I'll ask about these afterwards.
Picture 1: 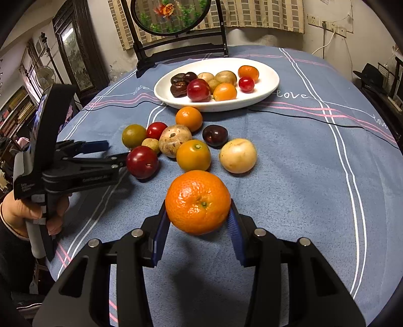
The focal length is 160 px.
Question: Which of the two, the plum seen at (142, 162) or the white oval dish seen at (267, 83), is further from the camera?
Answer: white oval dish

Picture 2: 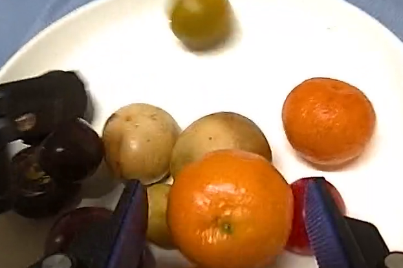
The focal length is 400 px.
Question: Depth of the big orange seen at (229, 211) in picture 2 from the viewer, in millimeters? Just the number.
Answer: 124

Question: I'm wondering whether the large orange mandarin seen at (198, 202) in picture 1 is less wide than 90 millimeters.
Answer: Yes

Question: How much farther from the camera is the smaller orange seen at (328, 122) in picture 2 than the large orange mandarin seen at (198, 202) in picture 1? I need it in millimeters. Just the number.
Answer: 77

